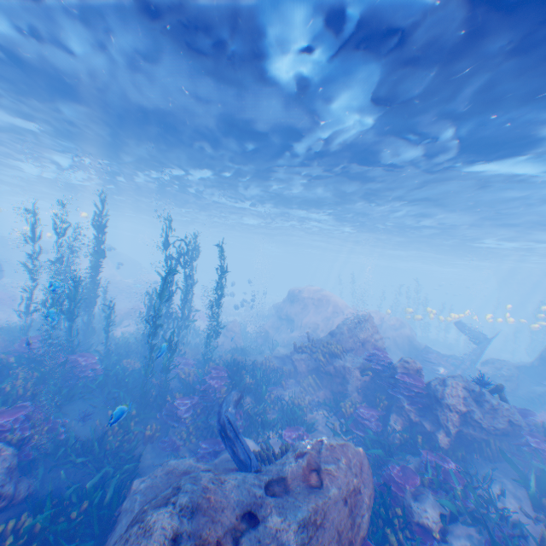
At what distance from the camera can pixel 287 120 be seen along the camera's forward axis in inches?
464

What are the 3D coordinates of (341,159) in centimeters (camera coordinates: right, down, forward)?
(371, -611, 1476)

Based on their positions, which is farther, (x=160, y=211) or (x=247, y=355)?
(x=160, y=211)

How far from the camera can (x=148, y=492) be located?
21.7ft

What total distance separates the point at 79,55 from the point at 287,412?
15.3 m

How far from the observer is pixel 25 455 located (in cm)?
730

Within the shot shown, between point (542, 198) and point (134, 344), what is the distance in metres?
25.8

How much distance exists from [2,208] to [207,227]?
5128 cm

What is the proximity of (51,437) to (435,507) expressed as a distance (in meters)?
10.8

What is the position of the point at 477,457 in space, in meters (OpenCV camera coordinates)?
(6.60, 5.97, 8.82)

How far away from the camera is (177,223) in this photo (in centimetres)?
4622

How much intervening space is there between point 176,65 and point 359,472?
527 inches

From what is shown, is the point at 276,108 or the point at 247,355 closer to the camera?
the point at 276,108

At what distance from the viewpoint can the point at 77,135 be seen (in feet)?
53.4

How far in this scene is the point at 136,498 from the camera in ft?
21.0

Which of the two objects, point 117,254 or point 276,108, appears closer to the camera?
point 276,108

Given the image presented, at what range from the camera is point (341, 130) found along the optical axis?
11.9 meters

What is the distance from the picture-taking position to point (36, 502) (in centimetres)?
663

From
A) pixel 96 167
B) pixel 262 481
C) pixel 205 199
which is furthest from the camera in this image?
pixel 205 199

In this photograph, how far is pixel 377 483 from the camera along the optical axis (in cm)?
837

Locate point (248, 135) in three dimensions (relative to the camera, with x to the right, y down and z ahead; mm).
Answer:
(-1201, -6805, 13484)

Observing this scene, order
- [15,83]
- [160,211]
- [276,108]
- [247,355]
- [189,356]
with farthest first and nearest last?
1. [160,211]
2. [247,355]
3. [189,356]
4. [15,83]
5. [276,108]

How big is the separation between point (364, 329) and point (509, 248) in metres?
28.0
